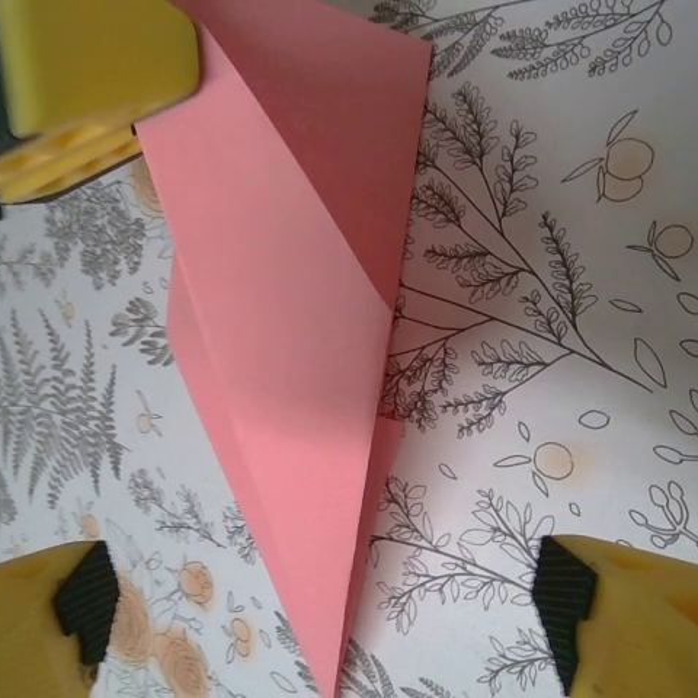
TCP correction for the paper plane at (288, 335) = left 8 mm; up 18 mm
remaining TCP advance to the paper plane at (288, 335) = 53 mm
